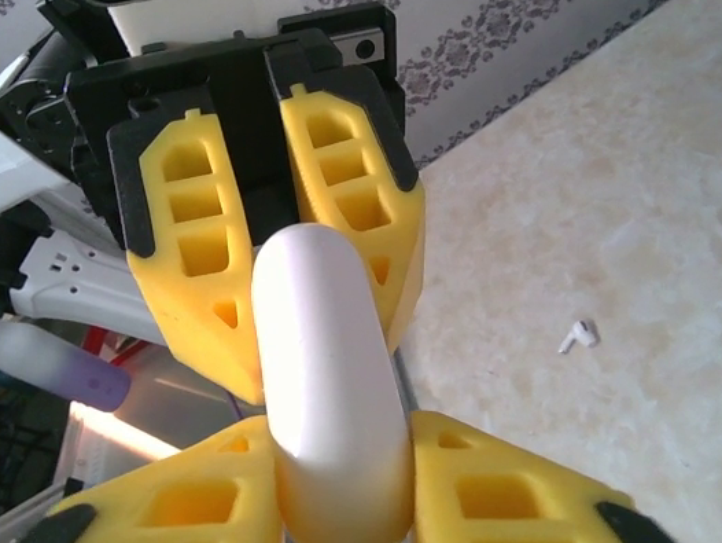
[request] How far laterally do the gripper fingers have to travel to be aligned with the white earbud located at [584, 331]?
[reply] My estimate is 19.8 cm right.
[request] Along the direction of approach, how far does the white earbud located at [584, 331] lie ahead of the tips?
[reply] The white earbud located at [584, 331] is 29.8 cm ahead.
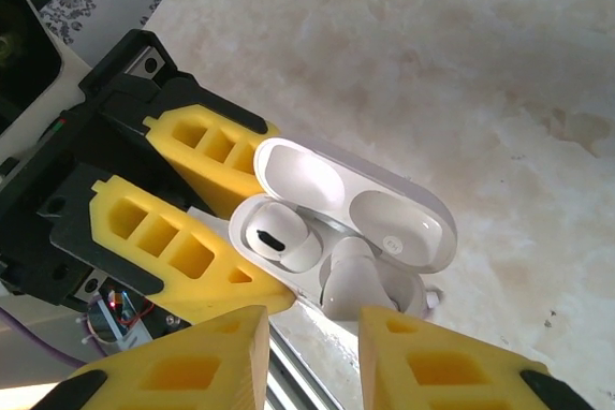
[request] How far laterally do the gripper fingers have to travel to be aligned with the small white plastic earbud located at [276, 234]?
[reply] My estimate is 1.0 cm left.
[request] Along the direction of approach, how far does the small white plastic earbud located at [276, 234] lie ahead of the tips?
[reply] The small white plastic earbud located at [276, 234] is 2.6 cm ahead.
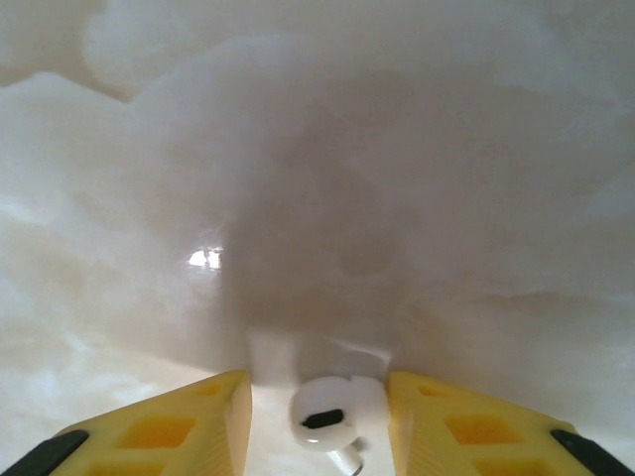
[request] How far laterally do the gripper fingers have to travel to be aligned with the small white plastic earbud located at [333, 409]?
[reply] My estimate is 0.3 cm right.
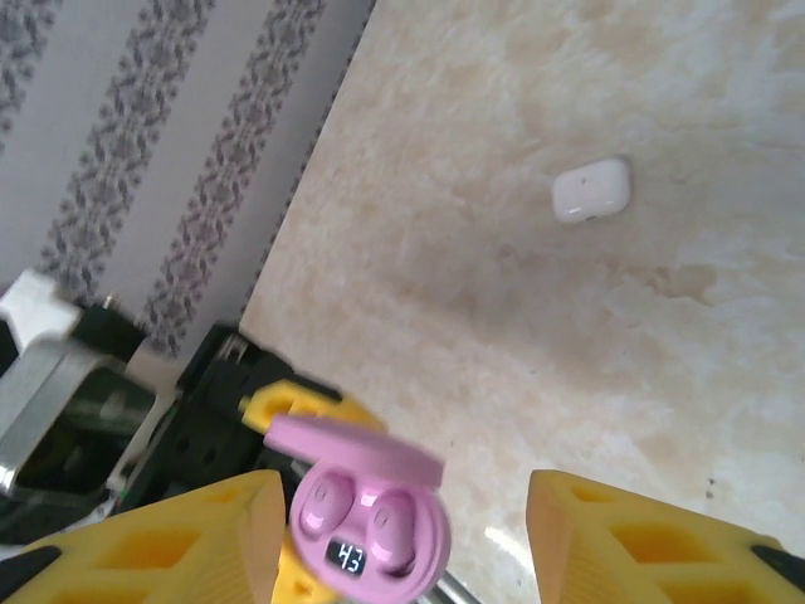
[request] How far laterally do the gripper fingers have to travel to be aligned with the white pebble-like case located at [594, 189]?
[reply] My estimate is 14.8 cm right.
